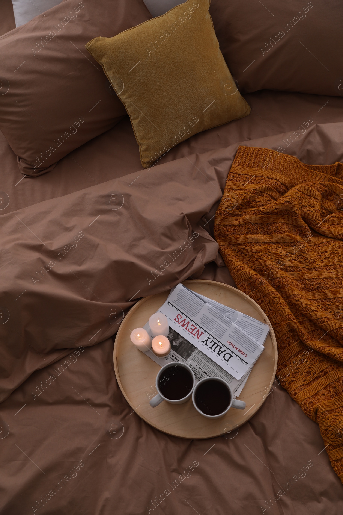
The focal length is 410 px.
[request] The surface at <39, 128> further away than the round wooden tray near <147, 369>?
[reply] yes
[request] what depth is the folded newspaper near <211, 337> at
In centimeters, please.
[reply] 94.5
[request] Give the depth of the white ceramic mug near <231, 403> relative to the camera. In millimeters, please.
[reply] 814
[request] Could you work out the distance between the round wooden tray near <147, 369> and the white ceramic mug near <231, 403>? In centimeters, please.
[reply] 20.4
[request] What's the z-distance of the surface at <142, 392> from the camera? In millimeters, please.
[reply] 891
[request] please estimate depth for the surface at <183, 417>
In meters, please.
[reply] 0.859
